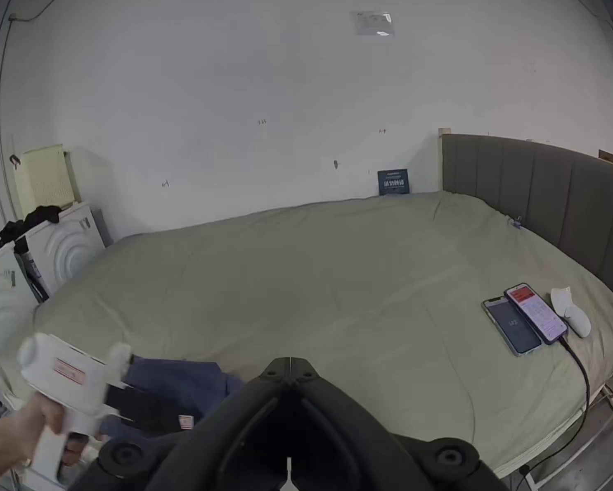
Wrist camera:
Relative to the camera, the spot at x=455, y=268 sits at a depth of 487 millimeters.
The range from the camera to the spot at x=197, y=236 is 984 millimeters.
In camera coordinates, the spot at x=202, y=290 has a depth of 554 millimeters.
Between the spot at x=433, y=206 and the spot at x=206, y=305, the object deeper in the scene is the spot at x=433, y=206.
